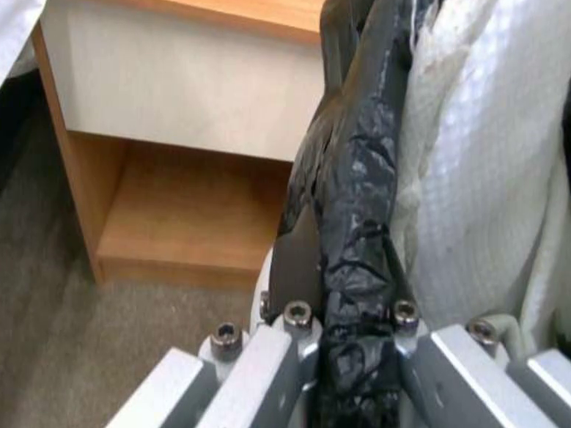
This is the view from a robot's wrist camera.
Compare the depth of the trash bin at (354,185) and the spot at pixel (177,187); which is closer to the camera? The trash bin at (354,185).
which one is more distant the spot at pixel (536,59) or the spot at pixel (225,130) The spot at pixel (225,130).
Distance of the spot at pixel (177,187) relative to the trash bin at (354,185)? Round it. 68 cm.
Camera-to-spot at pixel (371,253) range? Round it. 10 cm.
please estimate depth for the spot at pixel (459,181)
Round it. 11 cm.
Compute the depth of the spot at pixel (248,65) in camera coordinates. Round it. 42 cm.
depth of the spot at pixel (311,253)
Round it. 11 cm.
